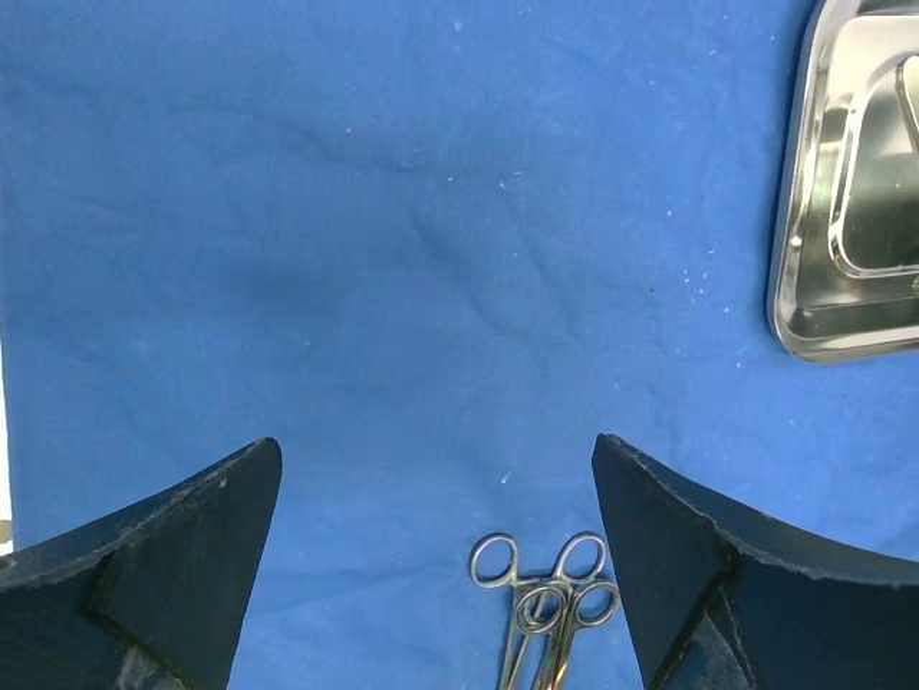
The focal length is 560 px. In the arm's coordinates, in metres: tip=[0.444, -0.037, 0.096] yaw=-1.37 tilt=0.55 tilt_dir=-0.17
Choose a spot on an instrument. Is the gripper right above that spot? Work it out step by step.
Instrument: pixel (547, 604)
Going straight down, the gripper lands at: (402, 349)
Error right in the image ~ 0.068 m
Error up in the image ~ -0.140 m
Image right, in the arm's axes = (cos(yaw), sin(yaw)) = (cos(-1.37), sin(-1.37)) = (0.199, -0.980)
Image up, in the arm's axes = (-sin(yaw), cos(yaw)) = (0.980, 0.199)
Move = error right * image right + error up * image up = 0.068 * (0.199, -0.980) + (-0.140) * (0.980, 0.199) = (-0.124, -0.095) m
New position = tip + move = (0.444, -0.037) + (-0.124, -0.095) = (0.320, -0.132) m
Length of the move = sqrt((-0.124)**2 + (-0.095)**2) = 0.156 m
Lined up (within 0.02 m)? 0.156 >= 0.02, so no
